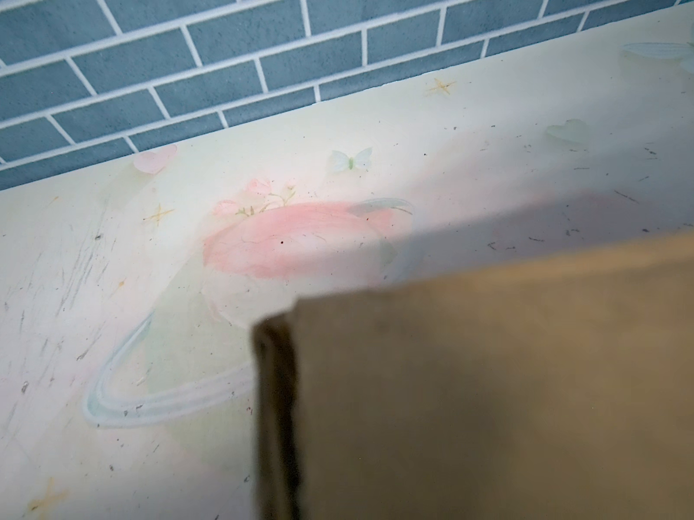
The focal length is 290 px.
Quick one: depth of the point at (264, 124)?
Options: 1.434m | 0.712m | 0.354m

0.354m

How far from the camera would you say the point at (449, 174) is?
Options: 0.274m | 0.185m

0.274m

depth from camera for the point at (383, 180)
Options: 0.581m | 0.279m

0.279m

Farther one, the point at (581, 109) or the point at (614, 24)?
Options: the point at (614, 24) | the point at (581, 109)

the point at (614, 24)

